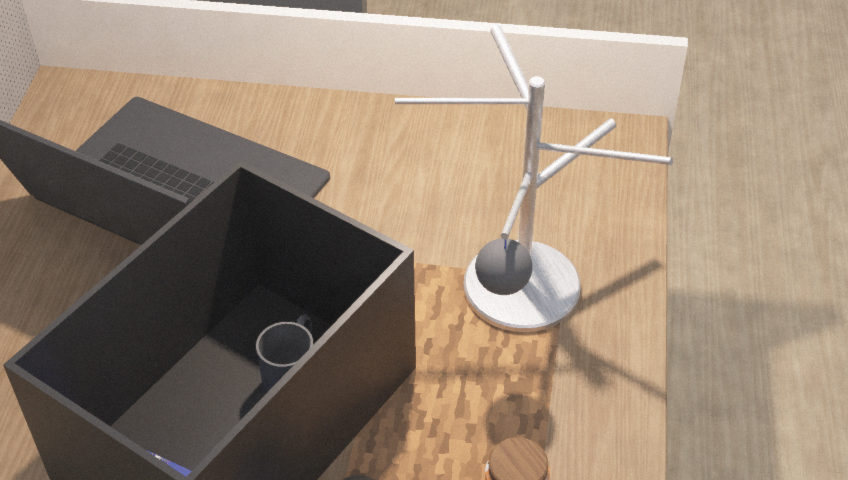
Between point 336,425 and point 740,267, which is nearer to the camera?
point 336,425

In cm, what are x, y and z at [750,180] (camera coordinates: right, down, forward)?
(74.1, -13.5, 288.2)

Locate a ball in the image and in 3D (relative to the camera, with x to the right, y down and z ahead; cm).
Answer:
[503, 267], at (9.0, 3.1, 144.2)

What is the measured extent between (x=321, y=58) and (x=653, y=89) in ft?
1.648

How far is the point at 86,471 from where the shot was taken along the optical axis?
54.86 inches

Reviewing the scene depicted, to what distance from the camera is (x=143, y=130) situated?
6.221ft

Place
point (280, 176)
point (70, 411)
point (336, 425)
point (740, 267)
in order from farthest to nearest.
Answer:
point (740, 267), point (280, 176), point (336, 425), point (70, 411)

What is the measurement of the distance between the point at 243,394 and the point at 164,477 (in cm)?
32.5

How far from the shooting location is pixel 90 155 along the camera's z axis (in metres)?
1.860

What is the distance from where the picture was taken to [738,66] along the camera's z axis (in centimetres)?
315.9

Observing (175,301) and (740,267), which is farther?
(740,267)

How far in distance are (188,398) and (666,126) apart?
2.707 feet

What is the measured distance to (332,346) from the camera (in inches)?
54.05

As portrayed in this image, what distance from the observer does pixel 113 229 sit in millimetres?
1754

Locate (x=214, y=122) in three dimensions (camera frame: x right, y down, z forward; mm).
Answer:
(-317, -178, 1925)

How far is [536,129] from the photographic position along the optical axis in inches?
58.08

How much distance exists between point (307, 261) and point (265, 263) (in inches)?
3.56

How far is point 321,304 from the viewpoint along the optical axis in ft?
5.351
